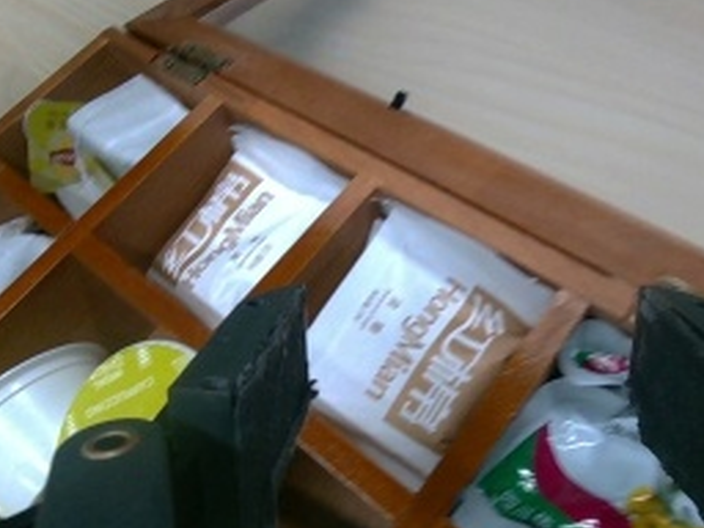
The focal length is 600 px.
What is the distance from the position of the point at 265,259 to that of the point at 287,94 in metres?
0.053

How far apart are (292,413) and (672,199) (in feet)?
0.532

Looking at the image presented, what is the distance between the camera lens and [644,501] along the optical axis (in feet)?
0.360

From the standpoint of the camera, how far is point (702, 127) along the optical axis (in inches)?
7.91

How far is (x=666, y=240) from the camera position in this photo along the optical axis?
0.135 m

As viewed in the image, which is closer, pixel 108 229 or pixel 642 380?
pixel 642 380

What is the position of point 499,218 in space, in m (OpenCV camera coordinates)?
(0.037, -0.011, 0.146)

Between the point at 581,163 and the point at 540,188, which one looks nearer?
the point at 540,188

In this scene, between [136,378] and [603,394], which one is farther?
[136,378]

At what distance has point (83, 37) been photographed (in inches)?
12.59

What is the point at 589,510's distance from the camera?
11.1 cm

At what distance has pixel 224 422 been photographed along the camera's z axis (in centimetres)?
6.8

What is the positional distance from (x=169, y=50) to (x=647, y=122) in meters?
0.170

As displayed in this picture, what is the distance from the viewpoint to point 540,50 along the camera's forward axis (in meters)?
0.238

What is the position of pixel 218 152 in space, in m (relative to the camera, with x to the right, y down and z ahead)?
(-0.042, -0.035, 0.197)

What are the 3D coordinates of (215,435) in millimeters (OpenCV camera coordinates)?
(-15, 19, 68)

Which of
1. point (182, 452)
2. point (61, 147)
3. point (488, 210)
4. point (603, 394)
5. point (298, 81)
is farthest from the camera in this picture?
point (61, 147)

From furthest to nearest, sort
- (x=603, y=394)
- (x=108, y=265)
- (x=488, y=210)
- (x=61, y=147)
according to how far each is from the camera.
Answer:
(x=61, y=147) > (x=108, y=265) > (x=488, y=210) > (x=603, y=394)

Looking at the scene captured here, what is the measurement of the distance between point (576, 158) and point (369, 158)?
88 millimetres

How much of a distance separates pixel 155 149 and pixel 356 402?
10.1 centimetres

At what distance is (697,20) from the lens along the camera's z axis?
22.6 centimetres

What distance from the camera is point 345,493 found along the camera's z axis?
12.6 cm

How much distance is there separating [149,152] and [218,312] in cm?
5.5
